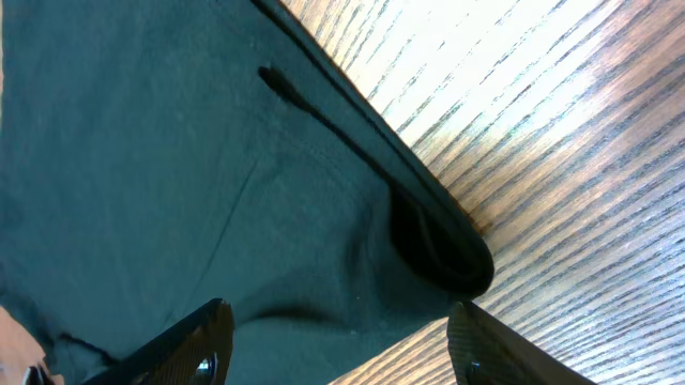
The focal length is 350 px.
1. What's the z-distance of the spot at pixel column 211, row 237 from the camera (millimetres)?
approx. 215 mm
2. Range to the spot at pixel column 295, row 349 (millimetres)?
approx. 201 mm
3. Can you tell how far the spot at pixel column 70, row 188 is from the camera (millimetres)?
approx. 306 mm
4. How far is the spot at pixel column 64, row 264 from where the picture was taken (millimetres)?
approx. 373 mm
